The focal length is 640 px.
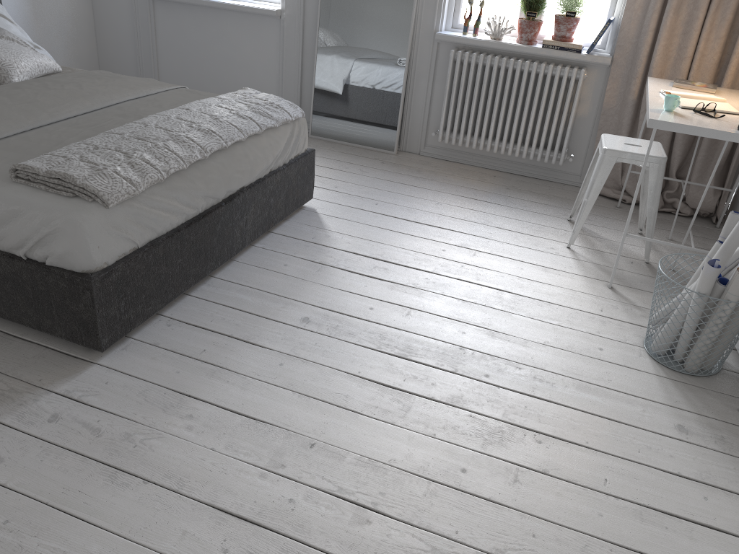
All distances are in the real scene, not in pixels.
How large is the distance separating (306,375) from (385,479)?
52 cm

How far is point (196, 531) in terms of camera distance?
5.27ft

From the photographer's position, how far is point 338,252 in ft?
10.0

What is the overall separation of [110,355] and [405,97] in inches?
113

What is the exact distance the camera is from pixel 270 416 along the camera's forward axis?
2.00m

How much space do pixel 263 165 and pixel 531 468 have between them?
169 centimetres

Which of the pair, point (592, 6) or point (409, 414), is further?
point (592, 6)

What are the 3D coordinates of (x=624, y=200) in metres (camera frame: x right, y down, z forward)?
(1.59, -0.47, 4.00)

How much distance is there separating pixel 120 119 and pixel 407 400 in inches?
67.3

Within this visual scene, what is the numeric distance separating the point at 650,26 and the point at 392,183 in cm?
169

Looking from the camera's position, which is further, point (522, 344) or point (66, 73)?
point (66, 73)

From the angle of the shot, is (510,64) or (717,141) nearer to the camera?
(717,141)

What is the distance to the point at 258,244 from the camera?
3.05 meters

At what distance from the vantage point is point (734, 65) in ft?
11.3

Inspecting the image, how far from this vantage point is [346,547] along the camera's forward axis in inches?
63.2

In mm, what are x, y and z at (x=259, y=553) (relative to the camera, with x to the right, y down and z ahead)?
(-269, 683, 1566)

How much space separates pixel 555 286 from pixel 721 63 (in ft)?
5.85

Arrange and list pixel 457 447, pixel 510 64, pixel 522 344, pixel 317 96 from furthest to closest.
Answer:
1. pixel 317 96
2. pixel 510 64
3. pixel 522 344
4. pixel 457 447

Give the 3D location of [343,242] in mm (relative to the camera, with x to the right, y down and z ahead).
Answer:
(-126, -157, 3144)

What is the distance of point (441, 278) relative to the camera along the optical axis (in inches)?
114

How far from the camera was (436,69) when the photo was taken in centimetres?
424

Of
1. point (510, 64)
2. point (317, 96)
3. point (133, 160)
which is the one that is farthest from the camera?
point (317, 96)

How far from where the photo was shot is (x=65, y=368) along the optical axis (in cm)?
212
